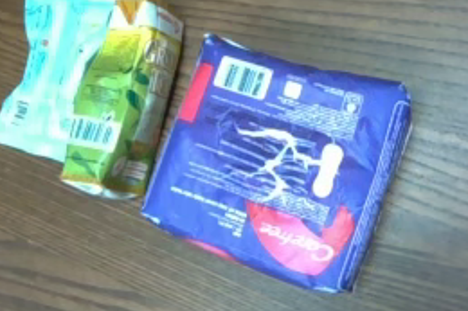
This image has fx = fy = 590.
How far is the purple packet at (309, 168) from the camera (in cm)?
33.3
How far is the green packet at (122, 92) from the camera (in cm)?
38.4
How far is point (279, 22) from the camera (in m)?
0.404
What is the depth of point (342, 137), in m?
0.319
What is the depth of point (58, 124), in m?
0.420
